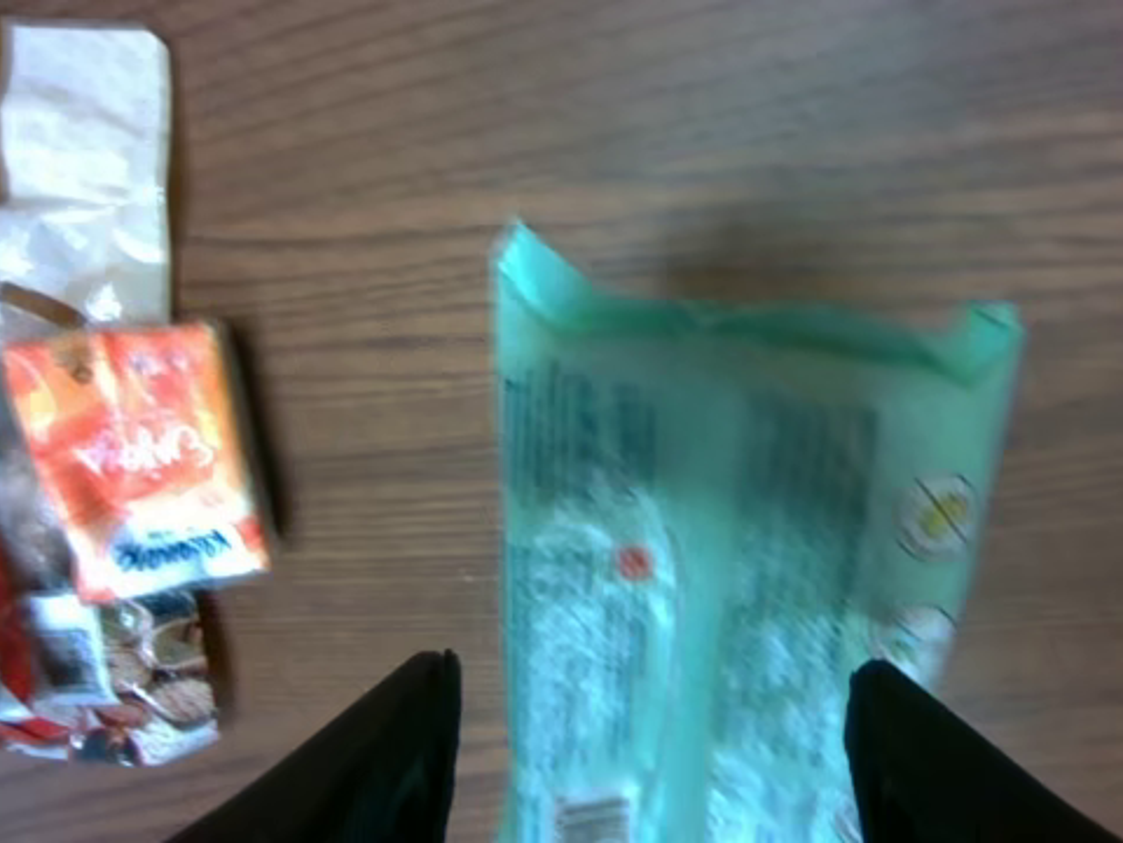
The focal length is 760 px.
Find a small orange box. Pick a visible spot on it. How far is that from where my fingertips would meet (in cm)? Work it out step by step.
Where the fingertips would meet: at (658, 697), depth ≈ 9.5 cm
Small orange box: at (122, 394), depth ≈ 20.9 cm
Ahead = object depth − fingertip depth = 20.9 − 9.5 = 11.4 cm
Right of the fingertips ≈ -14.9 cm
Down from the fingertips ≈ -4.1 cm
Distance = √(ahead² + right² + down²) = √(11.4² + (-14.9)² + (-4.1)²) = 19.2 cm
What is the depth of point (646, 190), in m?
0.206
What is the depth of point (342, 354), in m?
0.228
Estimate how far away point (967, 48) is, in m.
0.188
